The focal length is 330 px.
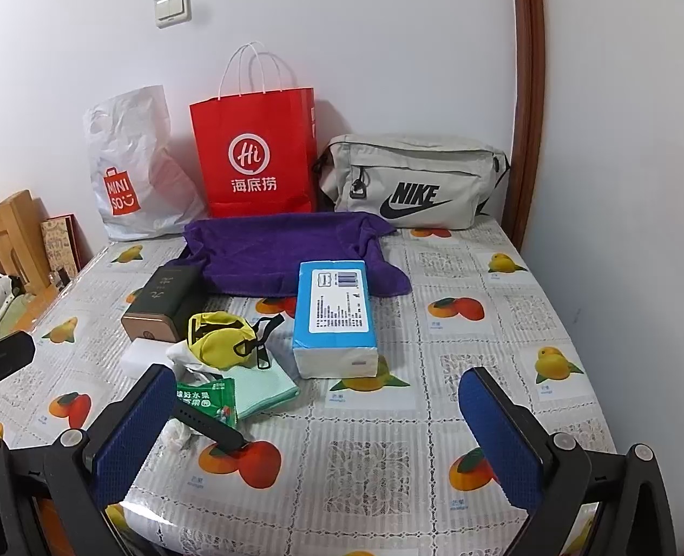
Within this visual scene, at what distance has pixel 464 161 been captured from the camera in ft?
1.998

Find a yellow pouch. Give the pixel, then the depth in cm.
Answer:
[221,339], 31.7 cm

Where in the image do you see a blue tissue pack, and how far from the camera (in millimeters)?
[336, 318], 370 millimeters

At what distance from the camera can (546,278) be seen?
671mm

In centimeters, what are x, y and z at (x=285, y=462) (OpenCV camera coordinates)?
(-5.1, 17.9, 28.5)

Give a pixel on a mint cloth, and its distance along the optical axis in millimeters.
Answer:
[265,385], 318 millimeters

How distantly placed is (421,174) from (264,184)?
31.0cm

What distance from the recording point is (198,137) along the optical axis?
58.6 cm

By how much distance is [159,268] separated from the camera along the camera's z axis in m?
0.449

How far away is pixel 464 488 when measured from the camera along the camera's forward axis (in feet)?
0.837

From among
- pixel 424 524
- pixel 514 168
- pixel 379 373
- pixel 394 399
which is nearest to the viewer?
pixel 424 524

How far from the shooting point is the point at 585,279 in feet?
1.708

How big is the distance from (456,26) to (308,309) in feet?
2.229

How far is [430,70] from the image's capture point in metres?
0.612

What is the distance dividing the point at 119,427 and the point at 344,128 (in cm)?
73.1

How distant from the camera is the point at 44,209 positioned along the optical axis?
764mm

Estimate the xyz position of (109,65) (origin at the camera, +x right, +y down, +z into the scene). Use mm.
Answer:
(-575, -536, 556)

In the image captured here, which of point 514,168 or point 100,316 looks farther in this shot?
point 514,168

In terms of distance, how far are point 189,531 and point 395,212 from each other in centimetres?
60.2
